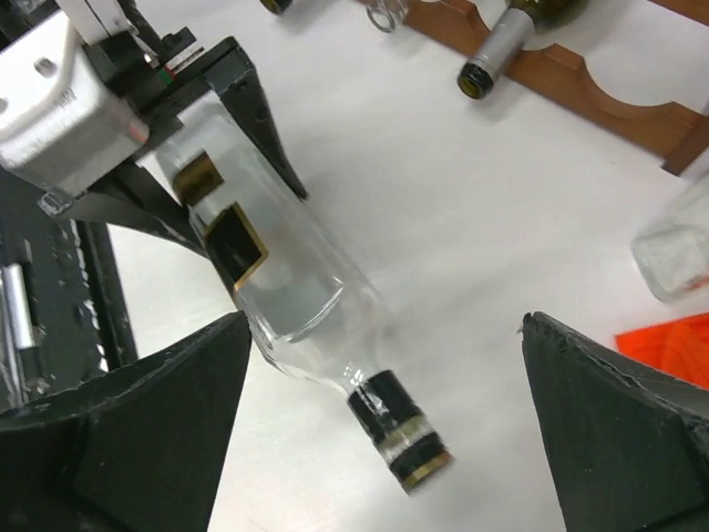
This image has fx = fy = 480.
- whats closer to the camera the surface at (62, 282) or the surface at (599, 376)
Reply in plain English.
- The surface at (599, 376) is nearer the lens.
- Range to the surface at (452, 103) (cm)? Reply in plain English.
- Estimated at 39.2 centimetres.
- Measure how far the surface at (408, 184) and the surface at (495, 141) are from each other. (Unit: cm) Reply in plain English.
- Just about 8.0 centimetres.
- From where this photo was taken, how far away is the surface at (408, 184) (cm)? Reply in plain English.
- I'd estimate 37.3 centimetres.
